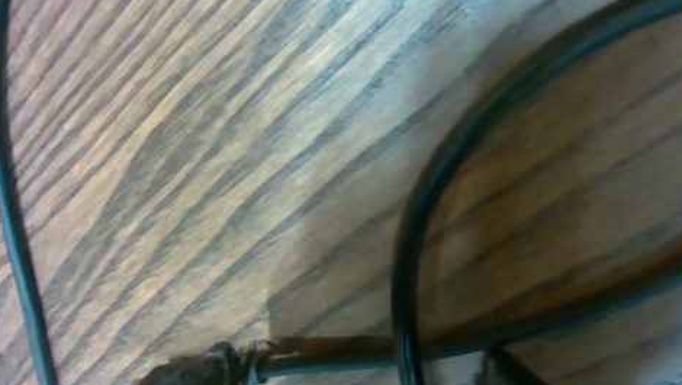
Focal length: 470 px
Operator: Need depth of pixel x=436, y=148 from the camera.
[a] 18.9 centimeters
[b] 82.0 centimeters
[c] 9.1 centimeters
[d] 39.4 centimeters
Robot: c
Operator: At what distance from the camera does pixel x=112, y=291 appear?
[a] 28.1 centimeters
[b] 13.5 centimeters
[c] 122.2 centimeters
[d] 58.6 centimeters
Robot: b
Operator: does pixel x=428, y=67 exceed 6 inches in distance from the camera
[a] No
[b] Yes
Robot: a
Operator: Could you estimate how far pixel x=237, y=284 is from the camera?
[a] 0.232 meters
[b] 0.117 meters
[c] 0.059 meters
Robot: b
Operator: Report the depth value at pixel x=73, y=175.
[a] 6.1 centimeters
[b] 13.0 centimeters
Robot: b
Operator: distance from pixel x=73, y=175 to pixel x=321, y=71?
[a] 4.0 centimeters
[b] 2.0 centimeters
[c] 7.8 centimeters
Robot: c
